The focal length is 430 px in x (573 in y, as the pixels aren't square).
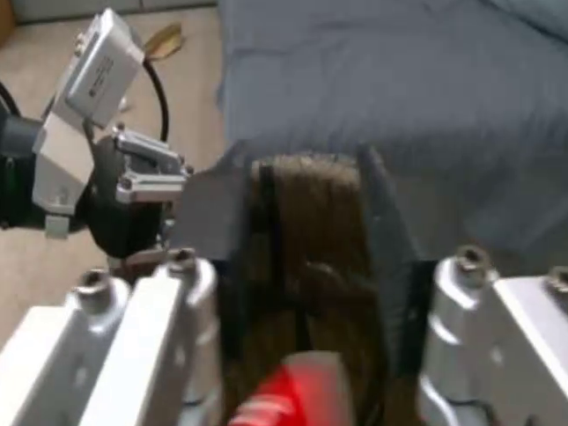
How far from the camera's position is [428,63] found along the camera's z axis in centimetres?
70.4

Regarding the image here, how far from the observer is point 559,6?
2.391 ft

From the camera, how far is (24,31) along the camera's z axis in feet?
5.638

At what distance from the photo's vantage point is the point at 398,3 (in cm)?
89.4

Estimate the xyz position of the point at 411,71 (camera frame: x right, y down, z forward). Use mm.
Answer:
(205, -171, 693)

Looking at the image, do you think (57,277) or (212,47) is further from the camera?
(212,47)

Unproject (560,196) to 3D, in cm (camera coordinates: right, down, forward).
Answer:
(40.4, -1.9, 64.6)

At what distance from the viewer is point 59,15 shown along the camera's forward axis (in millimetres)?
1763

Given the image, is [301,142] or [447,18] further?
[447,18]

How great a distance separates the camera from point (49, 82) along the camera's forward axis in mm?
1416

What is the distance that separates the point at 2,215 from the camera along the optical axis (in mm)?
267

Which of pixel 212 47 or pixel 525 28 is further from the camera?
pixel 212 47

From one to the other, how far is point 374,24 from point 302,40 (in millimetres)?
155

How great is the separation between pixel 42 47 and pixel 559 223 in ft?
5.576

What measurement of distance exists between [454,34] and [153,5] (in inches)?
55.32

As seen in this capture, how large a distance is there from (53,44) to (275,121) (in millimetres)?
1399

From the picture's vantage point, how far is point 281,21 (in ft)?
2.767
